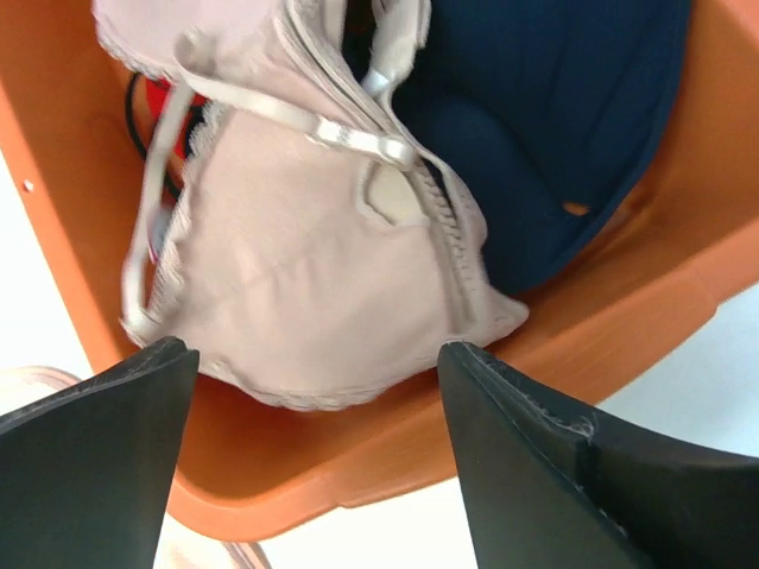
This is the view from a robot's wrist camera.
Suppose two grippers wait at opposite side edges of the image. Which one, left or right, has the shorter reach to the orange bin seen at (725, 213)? Right
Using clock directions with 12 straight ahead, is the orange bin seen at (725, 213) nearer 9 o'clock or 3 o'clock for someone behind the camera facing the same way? 3 o'clock
